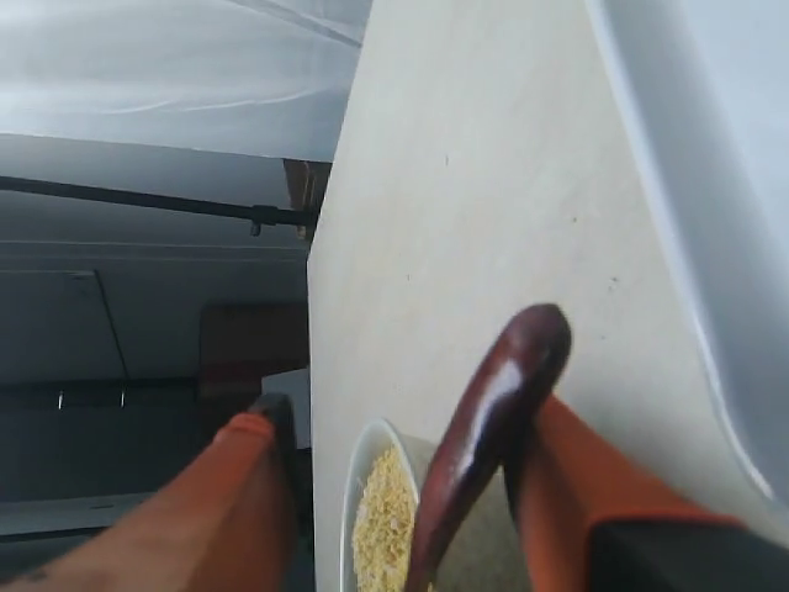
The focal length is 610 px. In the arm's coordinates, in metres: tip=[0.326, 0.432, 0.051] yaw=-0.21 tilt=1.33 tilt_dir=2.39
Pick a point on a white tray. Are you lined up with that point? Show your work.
White tray: pixel (697, 67)
Where the gripper would land if lowered straight down: (694, 438)
Offset right in the image ≈ 0.011 m
Offset up in the image ≈ 0.085 m
Image right, in the arm's axes = (cos(yaw), sin(yaw)) = (cos(-0.21), sin(-0.21)) = (0.978, -0.208)
Image up, in the arm's axes = (-sin(yaw), cos(yaw)) = (0.208, 0.978)
Move = offset right · image right + offset up · image up = 0.011 · (0.978, -0.208) + 0.085 · (0.208, 0.978) = (0.028, 0.081) m
Goal = tip + move = (0.326, 0.432) + (0.028, 0.081) = (0.354, 0.513) m
Distance to move = √(0.028² + 0.081²) = 0.086 m
Lined up (within 0.02 m)? 0.086 ≥ 0.02, so no
